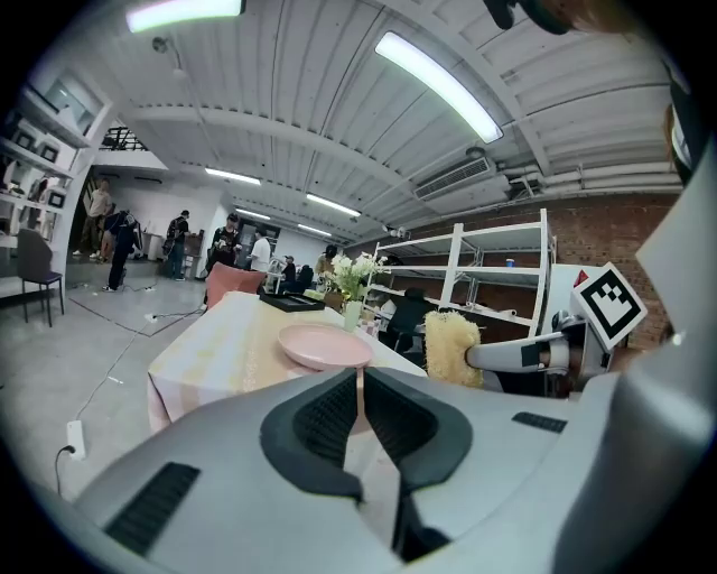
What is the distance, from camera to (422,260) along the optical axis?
311.5cm

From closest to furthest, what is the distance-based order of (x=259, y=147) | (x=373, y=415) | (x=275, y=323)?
(x=373, y=415)
(x=275, y=323)
(x=259, y=147)

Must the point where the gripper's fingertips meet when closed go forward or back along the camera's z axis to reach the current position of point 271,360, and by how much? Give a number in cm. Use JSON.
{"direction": "forward", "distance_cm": 20.2}

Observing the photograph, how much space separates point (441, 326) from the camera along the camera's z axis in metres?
0.188

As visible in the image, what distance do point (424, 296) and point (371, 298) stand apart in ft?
5.516

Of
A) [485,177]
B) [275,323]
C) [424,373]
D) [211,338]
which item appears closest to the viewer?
[211,338]

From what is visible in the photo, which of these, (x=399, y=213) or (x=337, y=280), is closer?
(x=337, y=280)

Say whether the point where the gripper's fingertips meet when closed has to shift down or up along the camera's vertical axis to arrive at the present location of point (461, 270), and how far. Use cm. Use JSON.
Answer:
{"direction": "up", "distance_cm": 20.9}

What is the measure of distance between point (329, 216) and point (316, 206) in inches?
22.79

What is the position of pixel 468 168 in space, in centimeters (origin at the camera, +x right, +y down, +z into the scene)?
(136.5, -142.4, 162.1)

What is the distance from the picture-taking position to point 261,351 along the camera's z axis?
1.099 feet

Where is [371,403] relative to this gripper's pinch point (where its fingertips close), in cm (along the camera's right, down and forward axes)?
(0.1, 2.1, -1.7)

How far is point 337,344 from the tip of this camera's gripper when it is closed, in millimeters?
408

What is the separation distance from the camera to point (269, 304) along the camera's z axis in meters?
0.759

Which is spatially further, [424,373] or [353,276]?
[353,276]

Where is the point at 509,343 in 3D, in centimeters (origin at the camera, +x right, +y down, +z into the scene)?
(14.9, 5.8, 12.9)

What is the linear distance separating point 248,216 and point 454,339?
6398 millimetres

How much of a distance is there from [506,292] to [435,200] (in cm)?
174.2

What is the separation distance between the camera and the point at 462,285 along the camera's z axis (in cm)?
228.3

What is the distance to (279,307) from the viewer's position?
0.733 metres

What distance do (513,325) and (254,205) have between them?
21.911 ft

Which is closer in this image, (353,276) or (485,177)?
(353,276)

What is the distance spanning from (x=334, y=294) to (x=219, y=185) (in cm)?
516.7

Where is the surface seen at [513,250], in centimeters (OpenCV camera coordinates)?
(196.7, -42.6, 167.1)

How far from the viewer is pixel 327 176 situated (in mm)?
2960

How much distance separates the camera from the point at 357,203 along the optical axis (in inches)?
149.77

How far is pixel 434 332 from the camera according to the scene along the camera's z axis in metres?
0.192
